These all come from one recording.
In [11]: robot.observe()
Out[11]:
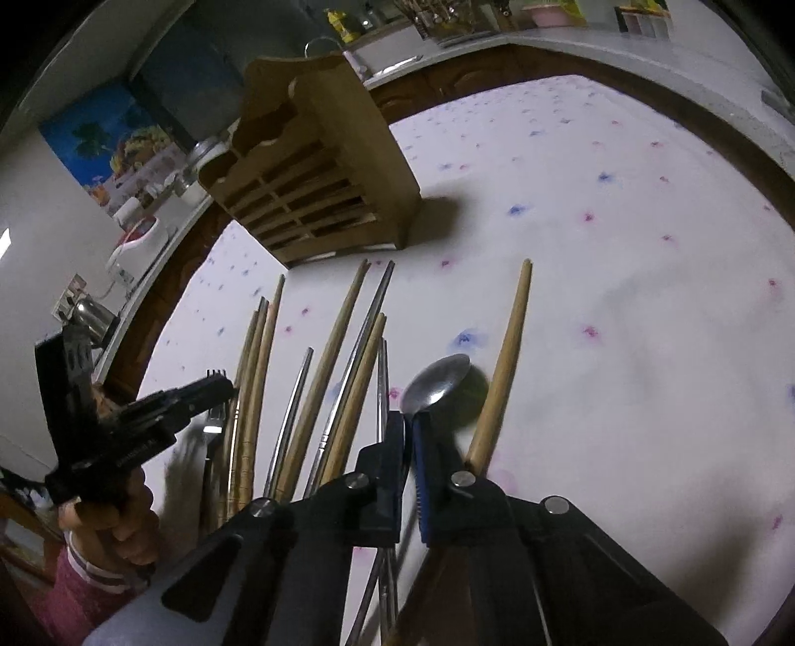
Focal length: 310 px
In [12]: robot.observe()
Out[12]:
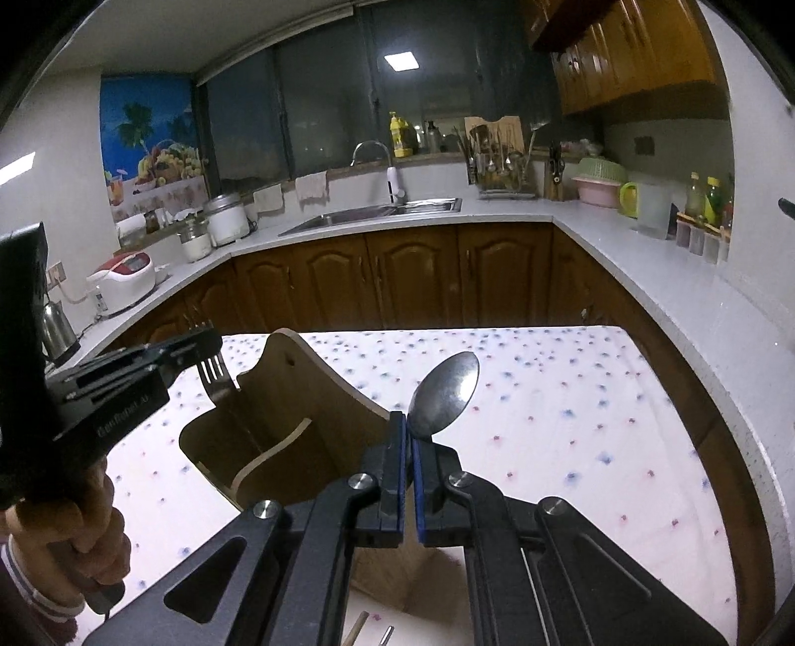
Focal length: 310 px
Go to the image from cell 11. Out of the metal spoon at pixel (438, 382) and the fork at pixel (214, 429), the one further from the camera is the fork.
